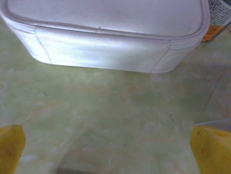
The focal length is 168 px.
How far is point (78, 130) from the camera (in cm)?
23.3
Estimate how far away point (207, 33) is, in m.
0.267
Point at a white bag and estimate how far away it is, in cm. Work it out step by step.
Pixel: (105, 20)
Edges: (4, 21), (209, 21)
Span in the image = 209 − 4 = 205 px
Physical span ≈ 24.2 cm
Depth = focal length × physical span / span in the image = 168 × 24.2 / 205 = 19.8 cm
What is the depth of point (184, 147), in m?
0.230
